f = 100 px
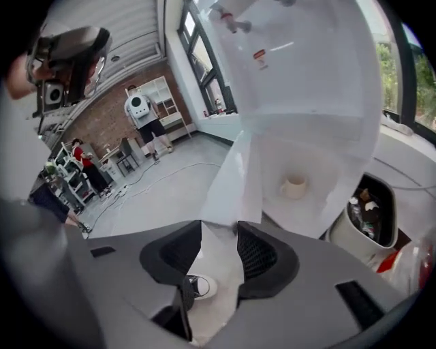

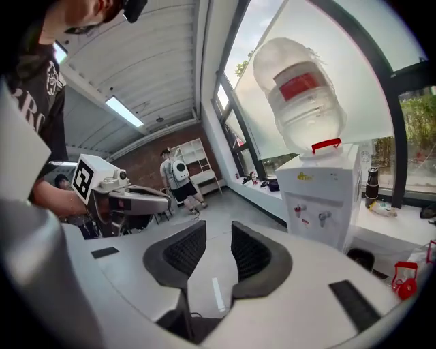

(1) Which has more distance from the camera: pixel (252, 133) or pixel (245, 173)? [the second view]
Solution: Pixel (245, 173).
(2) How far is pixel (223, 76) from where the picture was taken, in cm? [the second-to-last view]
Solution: Roughly 111.4 centimeters from the viewpoint.
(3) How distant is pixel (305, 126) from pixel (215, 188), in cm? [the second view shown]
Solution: Somewhere around 345.1 centimeters.
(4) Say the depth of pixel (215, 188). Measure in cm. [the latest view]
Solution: That's 360.8 centimeters.
